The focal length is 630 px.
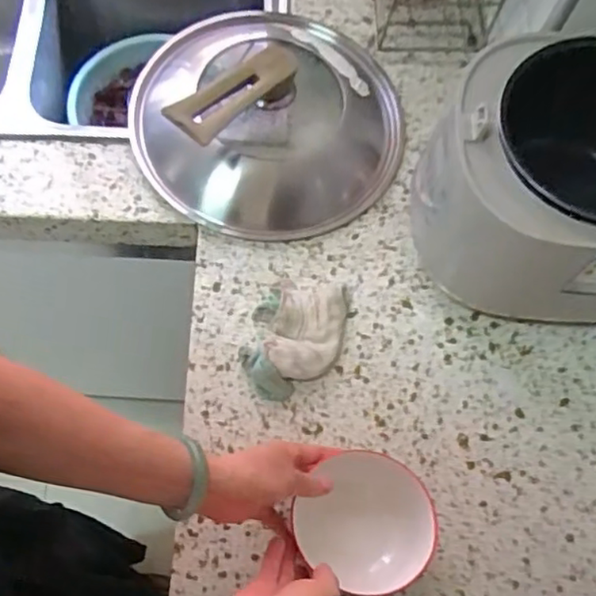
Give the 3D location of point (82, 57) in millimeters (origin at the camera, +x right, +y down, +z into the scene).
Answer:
(-340, -364, 999)

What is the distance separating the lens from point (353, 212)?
769 millimetres

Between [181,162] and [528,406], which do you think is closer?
[528,406]

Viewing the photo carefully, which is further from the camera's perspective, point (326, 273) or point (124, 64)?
point (124, 64)

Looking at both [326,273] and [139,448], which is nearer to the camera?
[139,448]

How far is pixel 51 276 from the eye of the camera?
2.660 ft

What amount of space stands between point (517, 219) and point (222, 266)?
0.978 ft

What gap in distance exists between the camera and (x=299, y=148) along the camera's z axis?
80.5 centimetres

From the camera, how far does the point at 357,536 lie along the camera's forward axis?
56.2 centimetres

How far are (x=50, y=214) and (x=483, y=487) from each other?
0.556 m

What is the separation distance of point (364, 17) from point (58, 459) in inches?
28.47

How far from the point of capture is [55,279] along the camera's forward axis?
2.662 ft

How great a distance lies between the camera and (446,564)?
59.5 cm

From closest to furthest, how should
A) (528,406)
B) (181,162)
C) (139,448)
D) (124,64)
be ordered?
(139,448)
(528,406)
(181,162)
(124,64)

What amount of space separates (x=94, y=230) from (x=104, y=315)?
0.136 m

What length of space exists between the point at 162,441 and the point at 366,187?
477 millimetres

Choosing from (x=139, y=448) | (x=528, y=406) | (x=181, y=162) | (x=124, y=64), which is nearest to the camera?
(x=139, y=448)

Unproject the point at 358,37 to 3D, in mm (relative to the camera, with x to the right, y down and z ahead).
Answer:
(67, -324, 886)

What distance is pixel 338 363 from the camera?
680 millimetres

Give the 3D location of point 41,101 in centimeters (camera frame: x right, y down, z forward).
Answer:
(-40.0, -29.7, 97.5)

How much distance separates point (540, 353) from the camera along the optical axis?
71.5cm

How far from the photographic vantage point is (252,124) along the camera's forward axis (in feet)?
2.504

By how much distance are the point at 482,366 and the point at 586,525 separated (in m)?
0.184
